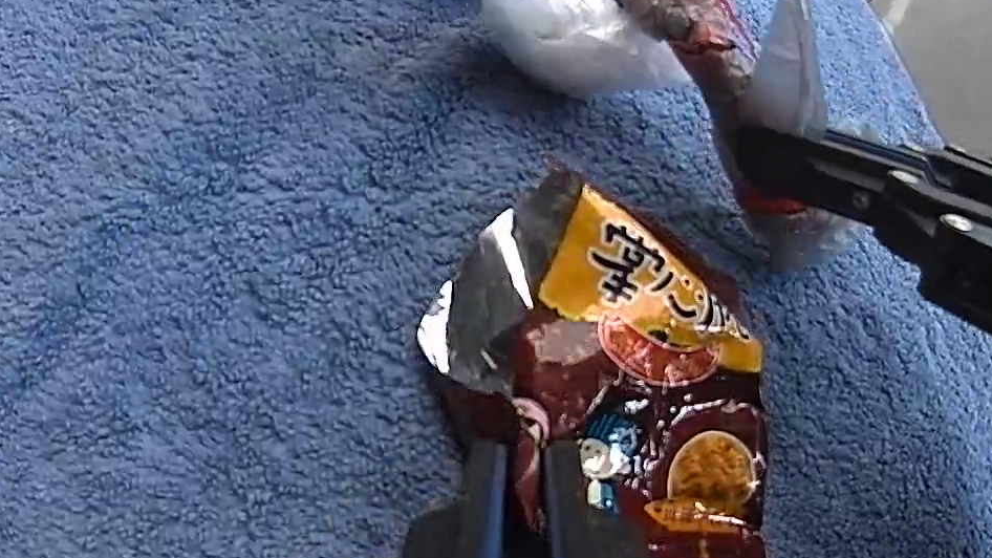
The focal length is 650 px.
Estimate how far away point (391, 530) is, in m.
0.12
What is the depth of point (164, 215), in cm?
13.3
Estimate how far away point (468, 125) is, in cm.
17.9
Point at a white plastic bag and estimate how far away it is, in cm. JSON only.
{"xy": [561, 30], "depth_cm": 17.0}
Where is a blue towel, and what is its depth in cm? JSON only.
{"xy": [94, 168], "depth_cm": 13.0}
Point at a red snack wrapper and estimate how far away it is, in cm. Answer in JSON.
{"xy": [578, 324], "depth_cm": 13.3}
